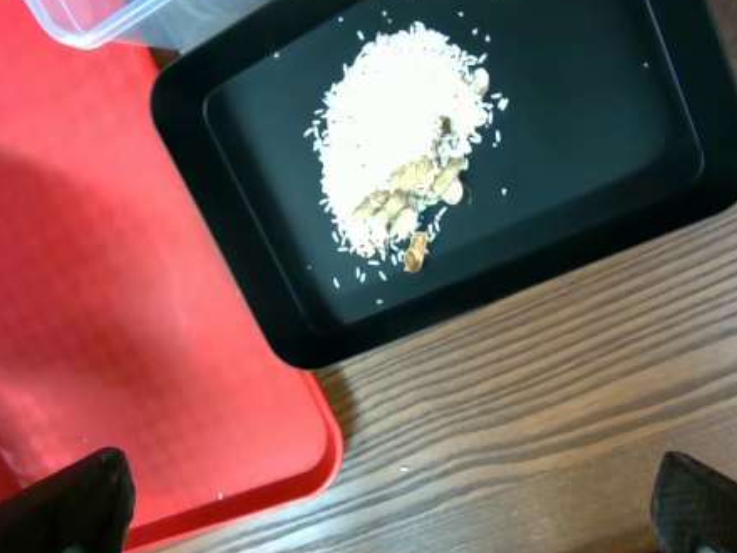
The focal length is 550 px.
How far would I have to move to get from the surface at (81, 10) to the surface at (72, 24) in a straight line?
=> About 10 millimetres
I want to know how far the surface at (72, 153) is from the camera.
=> About 358 millimetres
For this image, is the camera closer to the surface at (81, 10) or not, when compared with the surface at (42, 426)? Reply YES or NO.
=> YES
